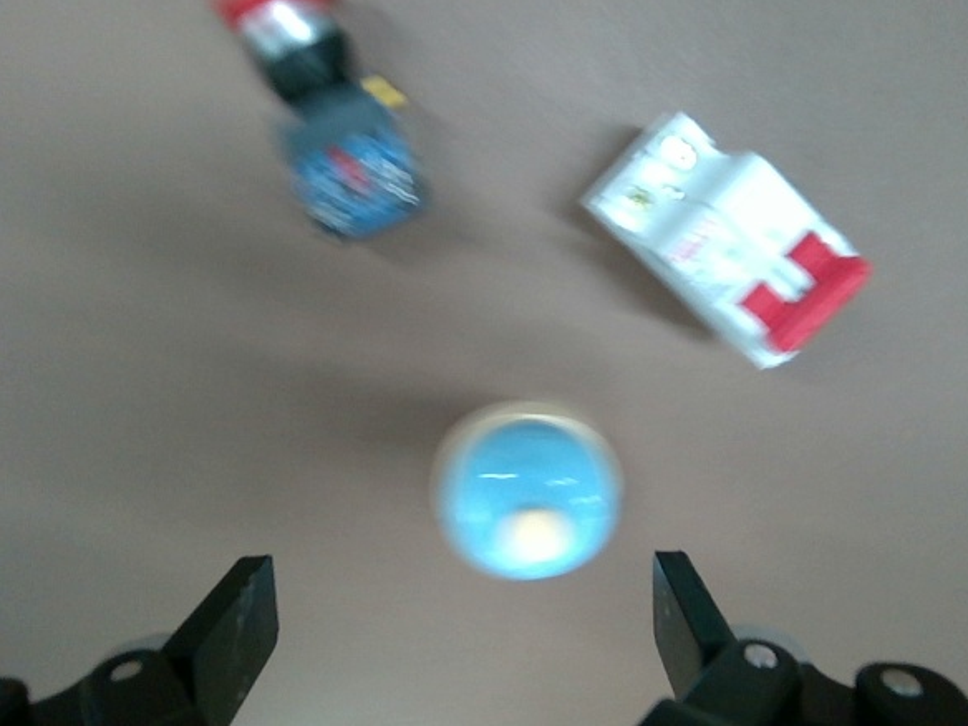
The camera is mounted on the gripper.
Operator: Determine the axial distance between the fingertips and the white circuit breaker.
Robot: About 8 mm
Operator: Aligning with the white circuit breaker. Lateral correction? Vertical correction?
Robot: Right 63 mm; up 87 mm
